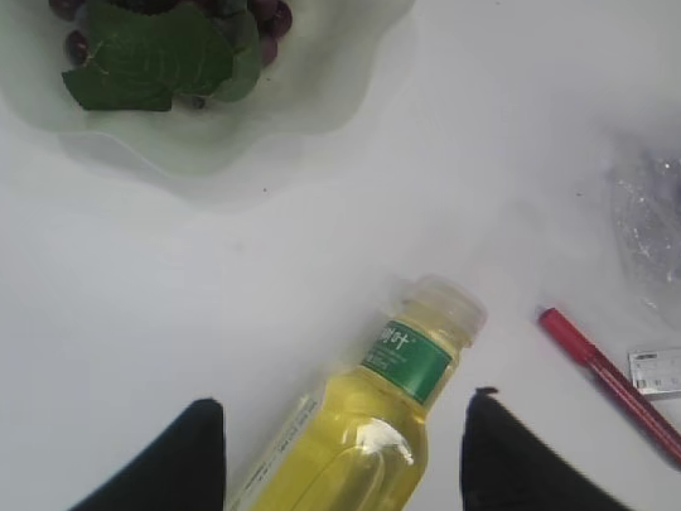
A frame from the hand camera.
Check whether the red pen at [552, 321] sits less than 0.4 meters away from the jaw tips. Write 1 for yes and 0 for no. 1
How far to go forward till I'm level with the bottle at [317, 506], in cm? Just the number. 12.0
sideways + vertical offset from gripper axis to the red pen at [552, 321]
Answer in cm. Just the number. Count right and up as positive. (11.9, -7.5)
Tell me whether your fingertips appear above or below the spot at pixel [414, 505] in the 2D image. above
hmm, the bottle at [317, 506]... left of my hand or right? left
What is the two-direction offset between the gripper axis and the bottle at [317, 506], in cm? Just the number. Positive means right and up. (-1.0, -12.0)
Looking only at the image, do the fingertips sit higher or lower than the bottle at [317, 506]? higher
